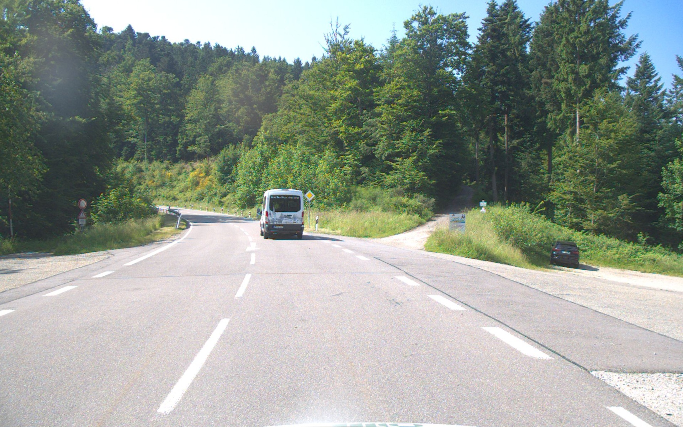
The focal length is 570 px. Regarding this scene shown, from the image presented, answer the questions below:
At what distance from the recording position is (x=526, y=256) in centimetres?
3522

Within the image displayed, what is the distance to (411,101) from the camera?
201 feet

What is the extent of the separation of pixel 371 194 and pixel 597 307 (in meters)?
44.7

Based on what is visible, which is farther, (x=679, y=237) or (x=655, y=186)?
(x=655, y=186)

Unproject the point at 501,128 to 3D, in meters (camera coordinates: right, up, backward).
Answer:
(18.95, 9.55, -70.54)

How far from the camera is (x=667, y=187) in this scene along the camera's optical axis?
46281 mm

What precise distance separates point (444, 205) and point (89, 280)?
62.8 m

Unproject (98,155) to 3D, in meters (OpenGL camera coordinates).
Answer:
(-29.80, 6.21, -68.88)

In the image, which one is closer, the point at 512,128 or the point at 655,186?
the point at 655,186

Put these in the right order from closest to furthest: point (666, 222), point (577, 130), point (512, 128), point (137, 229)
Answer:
point (137, 229) → point (666, 222) → point (577, 130) → point (512, 128)

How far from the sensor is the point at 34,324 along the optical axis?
26.7 ft

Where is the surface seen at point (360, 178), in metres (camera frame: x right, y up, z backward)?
(1.58, 3.58, -68.19)

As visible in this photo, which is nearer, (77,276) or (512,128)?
(77,276)

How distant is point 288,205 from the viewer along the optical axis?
2839cm

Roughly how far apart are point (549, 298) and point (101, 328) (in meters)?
7.89

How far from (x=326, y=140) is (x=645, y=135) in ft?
127

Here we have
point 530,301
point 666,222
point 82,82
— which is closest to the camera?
point 530,301

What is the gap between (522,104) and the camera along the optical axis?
73.5 m

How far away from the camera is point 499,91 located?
70.3m

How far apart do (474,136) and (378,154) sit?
13909 mm

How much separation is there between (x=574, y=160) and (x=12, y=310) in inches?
1974

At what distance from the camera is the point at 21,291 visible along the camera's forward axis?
1175 cm

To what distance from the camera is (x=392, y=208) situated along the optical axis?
51552mm
